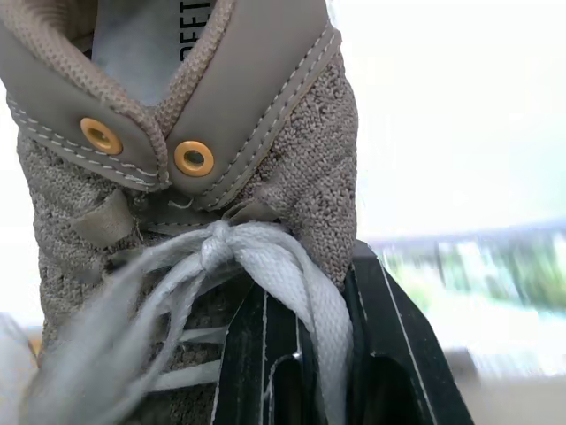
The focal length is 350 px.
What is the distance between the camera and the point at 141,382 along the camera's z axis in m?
0.08

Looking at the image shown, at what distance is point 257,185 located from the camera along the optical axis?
0.08 metres

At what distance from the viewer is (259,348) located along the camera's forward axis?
6.0cm

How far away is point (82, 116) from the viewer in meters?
0.07

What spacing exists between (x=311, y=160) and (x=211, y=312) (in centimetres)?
4.3

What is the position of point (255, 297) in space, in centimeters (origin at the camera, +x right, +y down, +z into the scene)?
(-0.6, 1.7, 7.3)

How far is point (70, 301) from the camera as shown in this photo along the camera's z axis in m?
0.09

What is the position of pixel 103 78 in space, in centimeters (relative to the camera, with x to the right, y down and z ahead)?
(-3.3, -2.5, 6.3)

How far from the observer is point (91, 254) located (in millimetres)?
82

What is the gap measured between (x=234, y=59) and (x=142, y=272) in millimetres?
50

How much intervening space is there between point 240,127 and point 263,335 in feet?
0.13

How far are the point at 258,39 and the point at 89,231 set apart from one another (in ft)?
0.18

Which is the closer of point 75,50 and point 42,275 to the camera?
point 75,50

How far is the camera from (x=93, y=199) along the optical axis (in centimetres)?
7.6

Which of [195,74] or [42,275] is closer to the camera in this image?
[195,74]

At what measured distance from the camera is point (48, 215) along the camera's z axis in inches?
3.21

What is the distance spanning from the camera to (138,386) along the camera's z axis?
0.08 m

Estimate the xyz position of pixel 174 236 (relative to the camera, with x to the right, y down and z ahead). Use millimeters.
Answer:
(-25, 5, 81)

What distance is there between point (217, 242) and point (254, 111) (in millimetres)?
28
